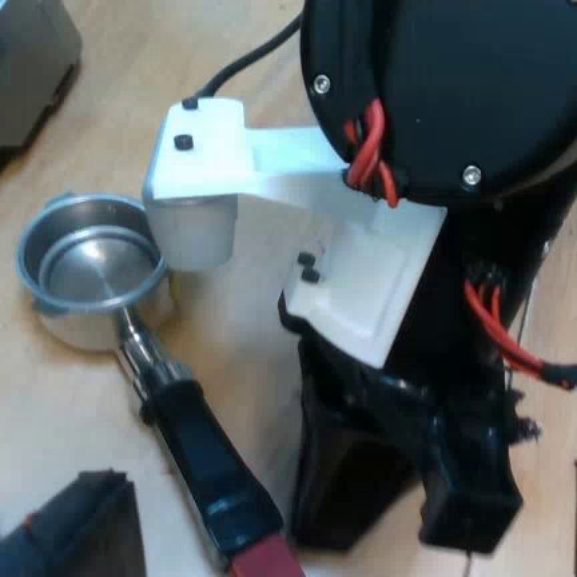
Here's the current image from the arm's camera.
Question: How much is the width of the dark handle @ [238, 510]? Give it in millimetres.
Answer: Approximately 21 millimetres

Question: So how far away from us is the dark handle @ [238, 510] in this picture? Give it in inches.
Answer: Approximately 11.2 inches

